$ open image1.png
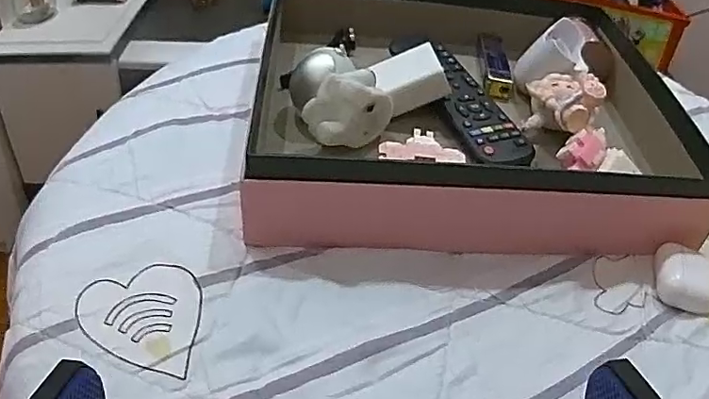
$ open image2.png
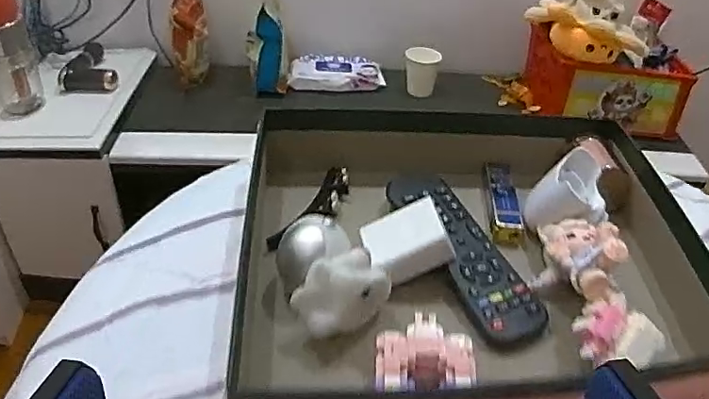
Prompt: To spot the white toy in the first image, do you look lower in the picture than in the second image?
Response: No.

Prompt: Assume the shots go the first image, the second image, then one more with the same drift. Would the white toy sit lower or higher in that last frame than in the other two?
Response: Lower.

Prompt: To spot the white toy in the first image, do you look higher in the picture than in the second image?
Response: Yes.

